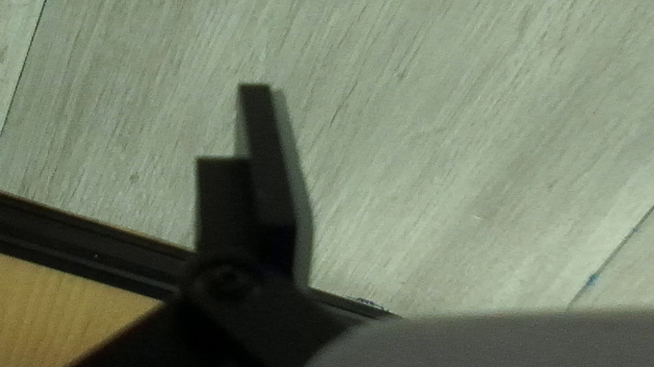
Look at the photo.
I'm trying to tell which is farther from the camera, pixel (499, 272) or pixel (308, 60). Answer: Pixel (499, 272)
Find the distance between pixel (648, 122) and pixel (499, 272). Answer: ~0.10 metres
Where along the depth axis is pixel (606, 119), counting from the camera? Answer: ~0.42 metres
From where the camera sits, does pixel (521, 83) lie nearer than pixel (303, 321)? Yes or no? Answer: No
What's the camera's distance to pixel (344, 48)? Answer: ~0.38 metres
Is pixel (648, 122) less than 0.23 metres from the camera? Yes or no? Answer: No
